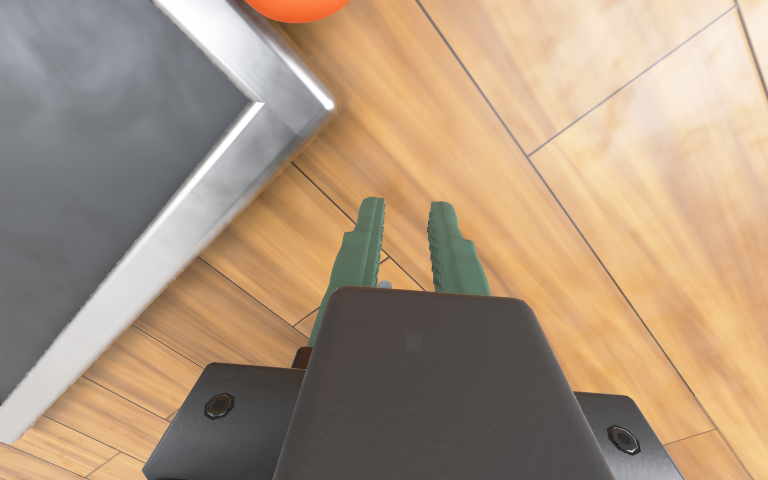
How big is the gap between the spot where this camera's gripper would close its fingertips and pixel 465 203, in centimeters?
12.0

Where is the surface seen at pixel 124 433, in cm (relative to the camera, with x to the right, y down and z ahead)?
(-38.2, 28.5, 48.5)

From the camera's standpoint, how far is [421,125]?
24.3 cm

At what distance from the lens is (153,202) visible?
0.282 m

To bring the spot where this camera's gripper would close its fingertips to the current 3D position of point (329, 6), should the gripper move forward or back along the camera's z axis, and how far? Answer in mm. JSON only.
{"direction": "back", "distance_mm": 19}

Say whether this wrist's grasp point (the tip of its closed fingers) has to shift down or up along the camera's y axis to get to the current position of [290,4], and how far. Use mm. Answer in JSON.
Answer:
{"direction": "up", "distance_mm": 87}

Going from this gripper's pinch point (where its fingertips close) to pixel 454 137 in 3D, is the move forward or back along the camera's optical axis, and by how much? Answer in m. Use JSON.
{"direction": "forward", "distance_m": 0.078}

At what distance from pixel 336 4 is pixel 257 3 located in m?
0.034

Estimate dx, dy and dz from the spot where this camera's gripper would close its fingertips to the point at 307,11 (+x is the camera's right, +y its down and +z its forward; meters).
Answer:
(-0.045, -0.088, -0.022)

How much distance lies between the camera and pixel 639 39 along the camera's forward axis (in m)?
0.209

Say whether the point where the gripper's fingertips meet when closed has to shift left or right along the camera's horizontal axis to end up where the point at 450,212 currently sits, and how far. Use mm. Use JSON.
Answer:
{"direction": "right", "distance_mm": 19}

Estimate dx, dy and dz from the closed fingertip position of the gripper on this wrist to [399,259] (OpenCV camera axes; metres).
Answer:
(0.003, 0.031, 0.136)

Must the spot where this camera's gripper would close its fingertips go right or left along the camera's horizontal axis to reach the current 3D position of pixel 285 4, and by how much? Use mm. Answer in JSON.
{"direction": "left", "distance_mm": 53}

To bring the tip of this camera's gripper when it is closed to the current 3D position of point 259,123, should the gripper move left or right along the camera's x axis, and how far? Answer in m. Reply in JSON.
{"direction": "left", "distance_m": 0.095}

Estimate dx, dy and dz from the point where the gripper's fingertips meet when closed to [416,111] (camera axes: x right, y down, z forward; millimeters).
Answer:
(12, -80, 71)

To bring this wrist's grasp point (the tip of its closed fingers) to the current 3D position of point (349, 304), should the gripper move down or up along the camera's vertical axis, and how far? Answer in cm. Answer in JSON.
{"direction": "down", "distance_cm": 2.2}

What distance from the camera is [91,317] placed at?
12.79 inches

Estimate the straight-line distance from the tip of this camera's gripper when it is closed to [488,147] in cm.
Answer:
11.9
